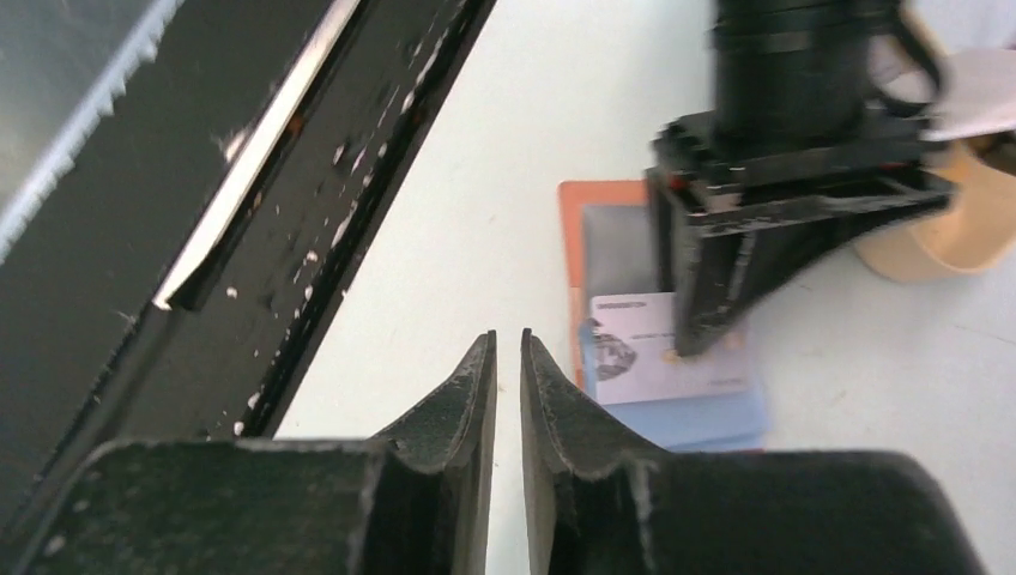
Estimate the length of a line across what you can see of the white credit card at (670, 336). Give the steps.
Physical span: about 5.4 cm
Edges: (668, 292), (675, 397)
Span in pixels = sqrt((675 - 668)^2 + (397 - 292)^2) = 105 px
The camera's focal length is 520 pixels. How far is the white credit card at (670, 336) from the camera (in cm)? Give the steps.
Distance from the camera = focal length * physical span / span in pixels = 520 * 5.4 / 105 = 26.7 cm
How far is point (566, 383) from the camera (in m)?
0.106
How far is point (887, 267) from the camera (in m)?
0.309
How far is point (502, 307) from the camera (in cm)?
26.6
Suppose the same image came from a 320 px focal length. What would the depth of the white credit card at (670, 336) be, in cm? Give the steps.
Distance from the camera = focal length * physical span / span in pixels = 320 * 5.4 / 105 = 16.5 cm
